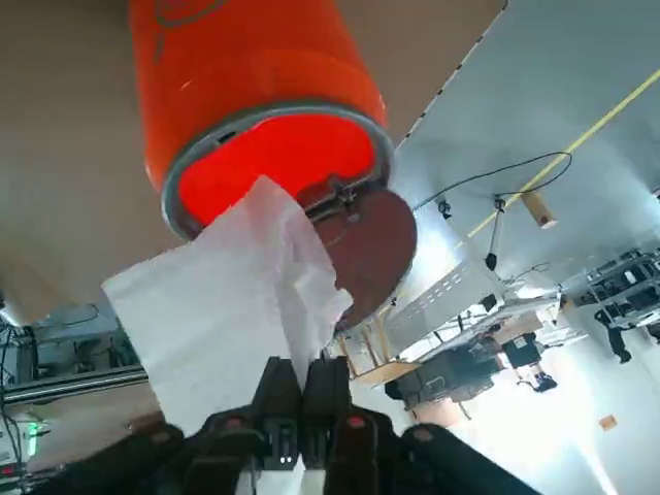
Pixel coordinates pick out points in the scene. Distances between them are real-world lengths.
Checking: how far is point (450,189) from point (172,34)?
~213.9 cm
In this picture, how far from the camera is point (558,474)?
Estimated at 443.6 cm.
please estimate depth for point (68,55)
Approximately 34.9 cm.
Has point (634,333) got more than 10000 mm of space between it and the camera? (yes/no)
no
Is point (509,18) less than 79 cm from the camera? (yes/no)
no
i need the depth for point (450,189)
Depth: 223.7 cm.
